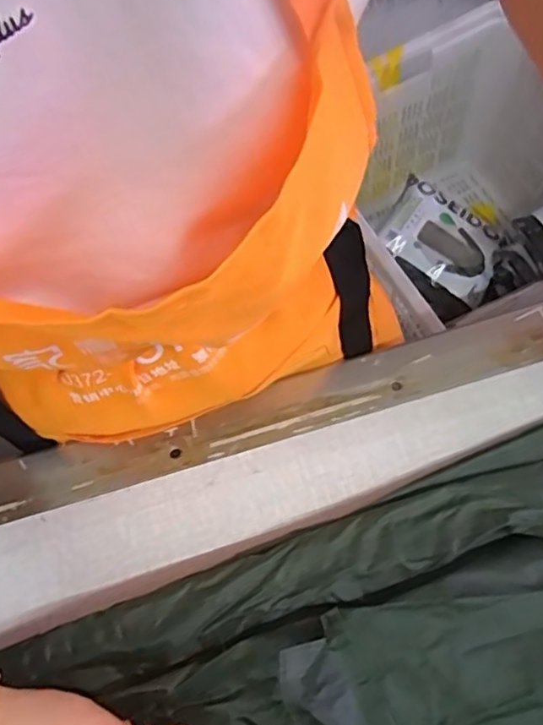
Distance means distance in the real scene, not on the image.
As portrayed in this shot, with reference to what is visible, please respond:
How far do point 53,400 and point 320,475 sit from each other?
0.196m

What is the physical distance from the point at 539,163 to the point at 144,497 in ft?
3.985

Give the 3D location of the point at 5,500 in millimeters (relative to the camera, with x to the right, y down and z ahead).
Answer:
(-200, 105, 462)

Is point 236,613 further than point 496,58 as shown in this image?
No

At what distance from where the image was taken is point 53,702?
0.306 m

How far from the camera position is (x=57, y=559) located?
440mm

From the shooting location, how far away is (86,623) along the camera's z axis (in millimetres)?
374

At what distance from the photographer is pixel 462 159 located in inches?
57.55

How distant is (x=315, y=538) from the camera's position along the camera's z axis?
0.396 m

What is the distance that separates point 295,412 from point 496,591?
19.0 cm

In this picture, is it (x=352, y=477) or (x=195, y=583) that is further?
(x=352, y=477)

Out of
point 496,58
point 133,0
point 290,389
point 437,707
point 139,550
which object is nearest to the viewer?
point 133,0

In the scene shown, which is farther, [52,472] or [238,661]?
[52,472]

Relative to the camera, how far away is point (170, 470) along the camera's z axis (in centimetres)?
46.5

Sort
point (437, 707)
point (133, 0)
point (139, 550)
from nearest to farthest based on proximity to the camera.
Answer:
point (133, 0) < point (437, 707) < point (139, 550)

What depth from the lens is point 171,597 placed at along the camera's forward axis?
1.247 feet

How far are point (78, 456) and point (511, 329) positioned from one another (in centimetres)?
36.1

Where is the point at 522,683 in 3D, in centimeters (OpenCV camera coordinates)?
(14.6, 18.7, 34.6)

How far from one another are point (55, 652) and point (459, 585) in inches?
9.85

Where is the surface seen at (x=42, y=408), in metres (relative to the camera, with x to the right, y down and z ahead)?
(-0.152, 0.031, 0.410)

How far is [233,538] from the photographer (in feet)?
1.444

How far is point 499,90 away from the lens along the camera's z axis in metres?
1.335

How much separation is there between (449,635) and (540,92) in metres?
1.227
